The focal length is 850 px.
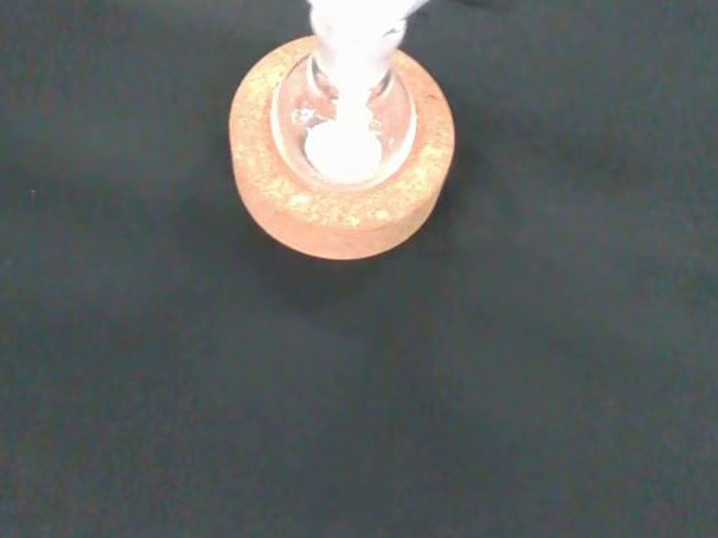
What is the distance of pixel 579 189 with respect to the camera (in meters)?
0.324

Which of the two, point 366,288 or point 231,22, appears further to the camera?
point 231,22

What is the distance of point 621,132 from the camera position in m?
0.335

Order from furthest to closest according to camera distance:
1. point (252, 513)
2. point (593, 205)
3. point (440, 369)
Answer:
point (593, 205), point (440, 369), point (252, 513)

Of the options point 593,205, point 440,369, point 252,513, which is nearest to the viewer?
point 252,513

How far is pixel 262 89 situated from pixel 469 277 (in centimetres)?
9.9

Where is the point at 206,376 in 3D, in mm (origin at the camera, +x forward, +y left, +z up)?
(287, 51, -36)

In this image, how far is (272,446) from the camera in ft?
0.920

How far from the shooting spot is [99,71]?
326mm

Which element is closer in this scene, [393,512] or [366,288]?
[393,512]

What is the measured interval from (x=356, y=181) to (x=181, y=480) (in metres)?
0.112

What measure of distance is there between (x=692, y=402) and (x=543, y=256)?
73mm

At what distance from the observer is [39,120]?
0.317 meters

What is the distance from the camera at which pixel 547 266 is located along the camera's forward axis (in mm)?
312

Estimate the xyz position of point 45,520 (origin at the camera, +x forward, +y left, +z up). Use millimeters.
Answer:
(267, 96, -77)

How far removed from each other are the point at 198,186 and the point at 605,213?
15.3cm

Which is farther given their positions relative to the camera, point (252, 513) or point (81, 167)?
point (81, 167)

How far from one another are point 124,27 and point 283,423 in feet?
0.550

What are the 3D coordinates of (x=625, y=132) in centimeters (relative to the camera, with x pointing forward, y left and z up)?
(33.5, -10.6, 5.4)

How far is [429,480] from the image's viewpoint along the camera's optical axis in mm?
280

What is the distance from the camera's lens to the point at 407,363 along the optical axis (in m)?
0.294

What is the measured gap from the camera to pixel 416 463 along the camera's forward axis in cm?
28.2
